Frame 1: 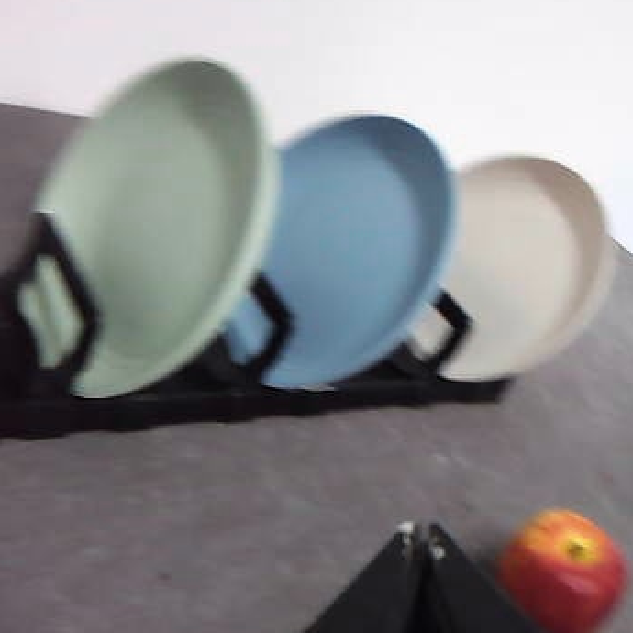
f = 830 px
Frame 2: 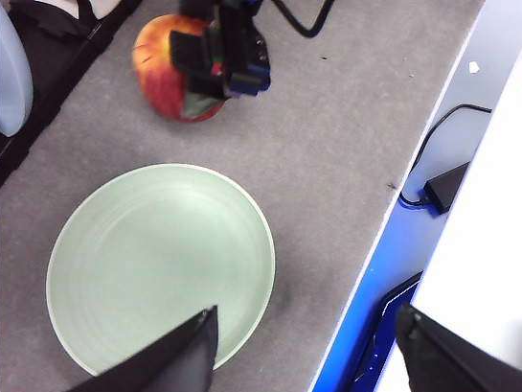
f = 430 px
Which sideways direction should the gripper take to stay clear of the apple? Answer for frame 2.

Right.

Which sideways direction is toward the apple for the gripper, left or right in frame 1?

Right.

